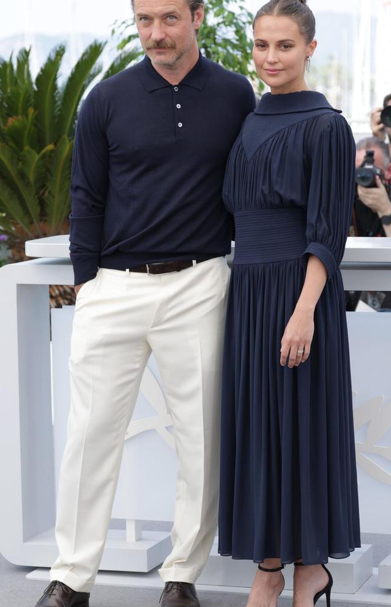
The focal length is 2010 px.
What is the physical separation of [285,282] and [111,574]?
1.68 meters

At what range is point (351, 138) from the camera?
5.29m

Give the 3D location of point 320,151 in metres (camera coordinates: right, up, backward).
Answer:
(0.32, 0.39, -5.21)

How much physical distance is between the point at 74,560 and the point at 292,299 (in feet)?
3.54

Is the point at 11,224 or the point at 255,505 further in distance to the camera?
the point at 11,224

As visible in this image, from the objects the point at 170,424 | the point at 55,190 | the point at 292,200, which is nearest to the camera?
the point at 292,200

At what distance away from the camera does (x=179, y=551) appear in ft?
19.5

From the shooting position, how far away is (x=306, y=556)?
5484mm

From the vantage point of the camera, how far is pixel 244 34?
1444 cm

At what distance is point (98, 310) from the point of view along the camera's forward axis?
5801 millimetres

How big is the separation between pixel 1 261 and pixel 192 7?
12054mm

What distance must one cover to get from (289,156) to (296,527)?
105 centimetres

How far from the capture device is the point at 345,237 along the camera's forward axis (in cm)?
541

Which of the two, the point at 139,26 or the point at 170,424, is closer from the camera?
the point at 139,26

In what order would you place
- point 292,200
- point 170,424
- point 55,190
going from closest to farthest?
1. point 292,200
2. point 170,424
3. point 55,190

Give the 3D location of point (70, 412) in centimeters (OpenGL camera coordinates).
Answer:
(-37, -32, -595)

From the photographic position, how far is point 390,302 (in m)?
8.30

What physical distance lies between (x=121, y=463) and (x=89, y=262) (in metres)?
1.12

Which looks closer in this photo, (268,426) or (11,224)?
(268,426)

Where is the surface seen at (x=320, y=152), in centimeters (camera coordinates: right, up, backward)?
(32, 39, -521)

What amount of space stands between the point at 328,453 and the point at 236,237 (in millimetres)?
658

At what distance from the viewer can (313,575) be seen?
578 cm

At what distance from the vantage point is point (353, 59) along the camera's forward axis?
25.3 m
